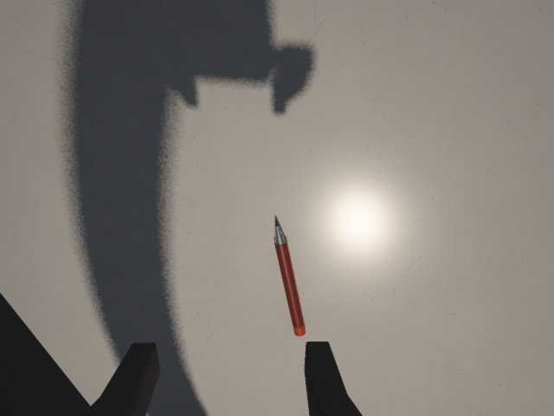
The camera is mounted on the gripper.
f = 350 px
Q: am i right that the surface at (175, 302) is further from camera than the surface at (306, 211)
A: Yes.
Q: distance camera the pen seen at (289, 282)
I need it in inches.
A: Around 10 inches.
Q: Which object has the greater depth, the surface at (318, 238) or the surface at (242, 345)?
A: The surface at (242, 345).
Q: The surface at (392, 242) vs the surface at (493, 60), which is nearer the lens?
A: The surface at (493, 60).
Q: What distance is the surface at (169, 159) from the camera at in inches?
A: Around 9 inches.
